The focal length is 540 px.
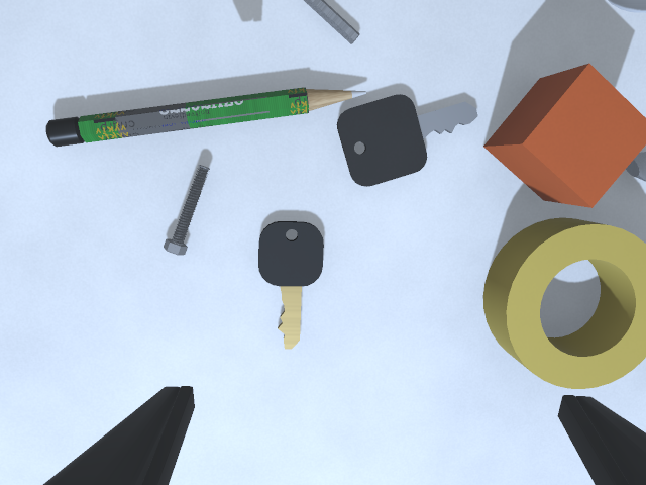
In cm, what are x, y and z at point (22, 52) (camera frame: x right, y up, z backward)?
(-9.0, 5.7, -16.4)

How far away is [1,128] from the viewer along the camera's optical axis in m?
0.167

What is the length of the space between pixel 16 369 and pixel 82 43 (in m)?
0.106

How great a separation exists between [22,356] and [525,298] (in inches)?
6.41

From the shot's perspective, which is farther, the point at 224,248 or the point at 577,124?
the point at 224,248

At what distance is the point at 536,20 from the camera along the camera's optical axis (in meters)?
0.177

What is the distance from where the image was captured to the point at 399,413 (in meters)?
0.193

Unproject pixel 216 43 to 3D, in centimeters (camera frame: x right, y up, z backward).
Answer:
(-3.3, 6.2, -16.9)

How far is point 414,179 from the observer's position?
18.1 cm

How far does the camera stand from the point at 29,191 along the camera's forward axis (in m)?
0.170

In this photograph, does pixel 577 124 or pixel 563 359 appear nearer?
pixel 577 124

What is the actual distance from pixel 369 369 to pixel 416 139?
8.0 centimetres

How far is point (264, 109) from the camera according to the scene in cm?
16.6

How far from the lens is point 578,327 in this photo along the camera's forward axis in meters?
0.194

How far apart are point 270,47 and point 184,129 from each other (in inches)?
1.46

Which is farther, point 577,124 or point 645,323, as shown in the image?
point 645,323

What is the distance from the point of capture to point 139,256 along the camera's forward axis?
0.578 feet

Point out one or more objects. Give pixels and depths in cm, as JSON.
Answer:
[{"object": "block", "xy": [570, 136], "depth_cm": 15.4}, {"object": "pencil", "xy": [192, 115], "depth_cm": 16.4}, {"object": "bolt", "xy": [187, 214], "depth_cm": 17.1}, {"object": "key", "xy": [393, 136], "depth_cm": 17.5}]
